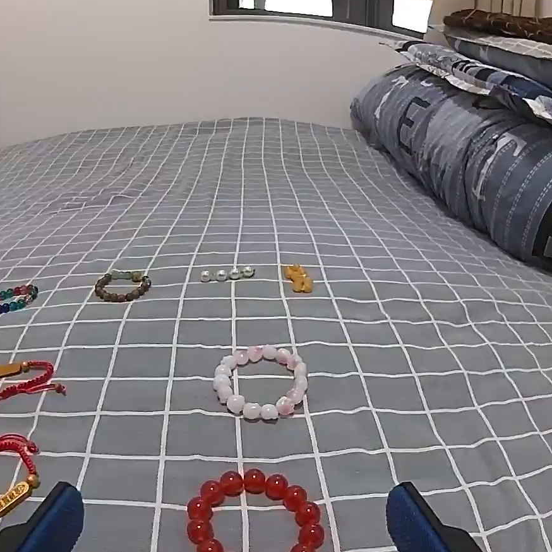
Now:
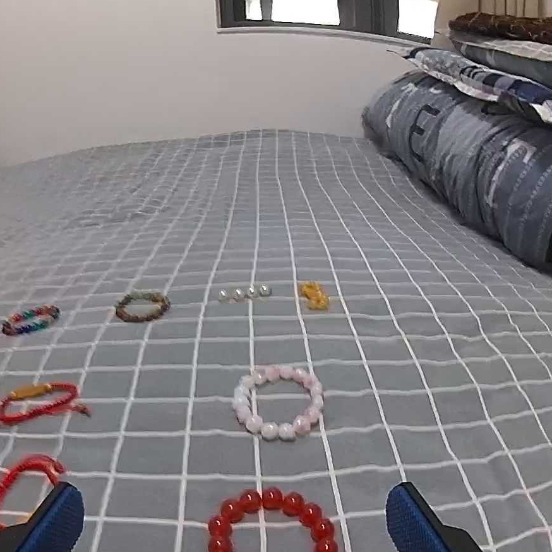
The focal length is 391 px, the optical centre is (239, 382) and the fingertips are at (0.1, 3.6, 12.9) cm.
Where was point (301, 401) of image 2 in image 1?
[284, 382]
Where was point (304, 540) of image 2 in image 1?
[288, 525]
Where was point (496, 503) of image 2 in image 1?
[486, 490]
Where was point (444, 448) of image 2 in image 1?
[431, 433]
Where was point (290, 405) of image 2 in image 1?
[272, 386]
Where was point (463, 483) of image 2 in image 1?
[452, 468]
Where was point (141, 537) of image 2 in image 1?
[117, 520]
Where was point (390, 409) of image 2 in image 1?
[375, 392]
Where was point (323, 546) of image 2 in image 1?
[308, 531]
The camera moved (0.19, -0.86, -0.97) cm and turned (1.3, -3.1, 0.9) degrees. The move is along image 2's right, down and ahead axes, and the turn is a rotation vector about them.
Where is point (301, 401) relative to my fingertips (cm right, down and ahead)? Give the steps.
Match in image 1: (284, 382)
Lens distortion: small
Corrected for the turn = (284, 382) rotated by (-1.3, 3.1, -0.9) degrees = (306, 390)
Disparity in y = 390 - 401 = -11 px
Pixels from centre = 390 - 382 = 8 px
Depth = (focal length * move down - pixels from centre * move ahead) / disparity = (391 * (-0.86) - 8 * (-0.97)) / (-11) = (-336.26 - (-7.76)) / (-11) = -328.5 / (-11) = 29.9 cm
Right of the camera = (x - centre x) * depth / focal length = (301 - 239) * 29.9 / 391 = 4.7 cm
Down from the camera = (y - centre y) * depth / focal length = (401 - 382) * 29.9 / 391 = 1.5 cm
From the fingertips = (right, down, depth) - fingertips = (4.7, 1.5, 29.9) - (0.1, 3.6, 12.9) = (4.6, -2.1, 17.0) cm
Between the fingers? no
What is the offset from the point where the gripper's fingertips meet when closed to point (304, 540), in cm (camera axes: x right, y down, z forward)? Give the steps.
Match in image 1: (288, 525)
Lens distortion: too large to triangulate
Depth ~ 20.9 cm
Right of the camera ~ 3.7 cm
Down from the camera ~ 9.1 cm
From the fingertips = (right, down, depth) - fingertips = (3.7, 9.1, 20.9) - (0.1, 3.6, 12.9) = (3.6, 5.5, 8.0) cm
Between the fingers? no
